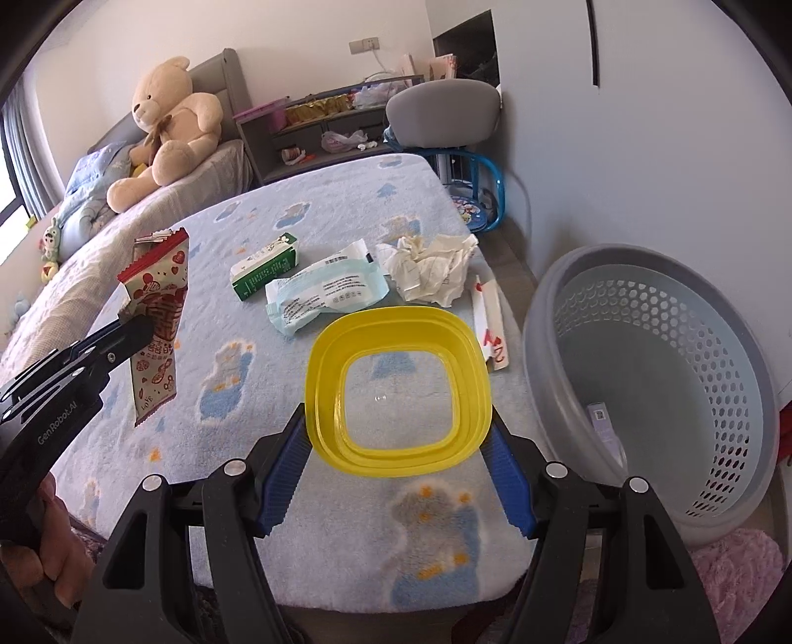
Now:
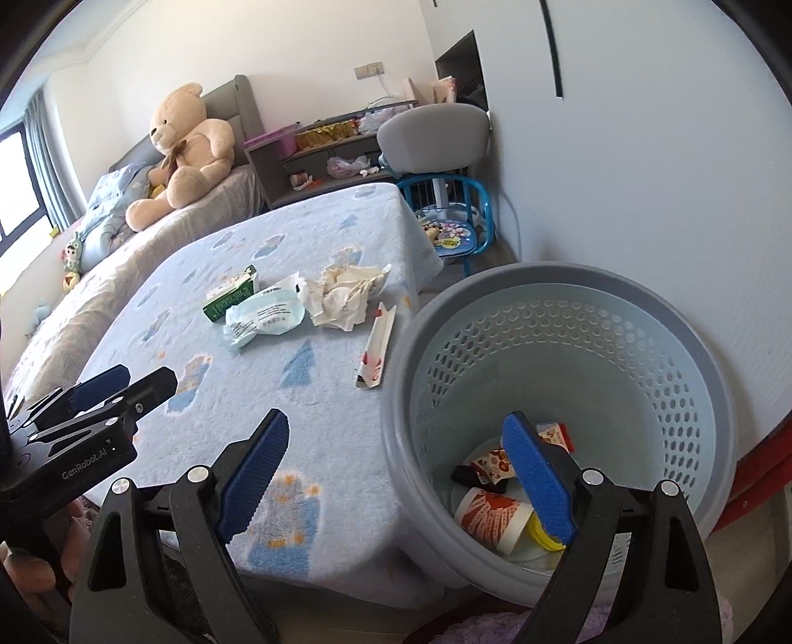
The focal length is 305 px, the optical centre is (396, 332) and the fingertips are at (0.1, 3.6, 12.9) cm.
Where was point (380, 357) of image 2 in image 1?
[499, 335]
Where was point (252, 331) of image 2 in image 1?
[316, 309]
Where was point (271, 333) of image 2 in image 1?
[341, 311]
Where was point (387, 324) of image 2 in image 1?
[493, 299]
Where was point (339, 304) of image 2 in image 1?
[438, 276]
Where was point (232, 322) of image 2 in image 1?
[284, 299]
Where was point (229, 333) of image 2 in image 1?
[276, 313]
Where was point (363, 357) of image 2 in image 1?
[484, 335]
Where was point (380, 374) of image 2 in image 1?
[507, 354]
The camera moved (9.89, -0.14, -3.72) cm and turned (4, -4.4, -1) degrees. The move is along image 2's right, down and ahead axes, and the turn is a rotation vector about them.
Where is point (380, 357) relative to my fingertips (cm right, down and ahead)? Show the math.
In image 1: (499, 335)
Lens distortion: small
With the camera's turn undone = (499, 335) rotated by (-4, 4.4, 1) degrees = (526, 359)
Disparity in x = 526 - 380 = 146 px
Pixels from centre = 526 - 396 = 130 px
Depth = (focal length * move right - pixels from centre * move ahead) / disparity = (305 * 9.89 - 130 * (-3.72)) / 146 = (3016.45 - (-483.6)) / 146 = 3500.05 / 146 = 24.0 cm
Right of the camera = (x - centre x) * depth / focal length = (380 - 396) * 24.0 / 305 = -1.3 cm
Down from the camera = (y - centre y) * depth / focal length = (357 - 332) * 24.0 / 305 = 2.0 cm
From the fingertips = (right, down, depth) - fingertips = (-1.3, 2.0, 24.0) - (0.1, 3.6, 12.9) = (-1.4, -1.6, 11.1) cm
Between the fingers? no
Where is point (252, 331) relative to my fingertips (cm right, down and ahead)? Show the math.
In image 1: (316, 309)
Lens distortion: too large to triangulate
Estimated depth ≈ 28.3 cm
Right of the camera ≈ -14.5 cm
Down from the camera ≈ -0.1 cm
From the fingertips = (right, down, depth) - fingertips = (-14.5, -0.1, 28.3) - (0.1, 3.6, 12.9) = (-14.6, -3.7, 15.4) cm
Between the fingers? no
